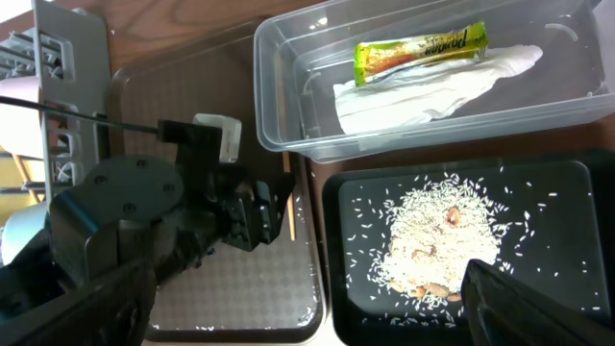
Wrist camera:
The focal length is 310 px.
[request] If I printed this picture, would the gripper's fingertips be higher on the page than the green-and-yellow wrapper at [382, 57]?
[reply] no
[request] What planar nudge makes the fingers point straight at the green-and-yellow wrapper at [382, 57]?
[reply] 3.2 inches right and 1.8 inches up
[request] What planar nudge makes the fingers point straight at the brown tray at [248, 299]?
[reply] 2.9 inches left and 9.6 inches down
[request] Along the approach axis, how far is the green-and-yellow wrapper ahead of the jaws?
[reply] 11.0 inches
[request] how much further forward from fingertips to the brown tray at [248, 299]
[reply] 8.8 inches
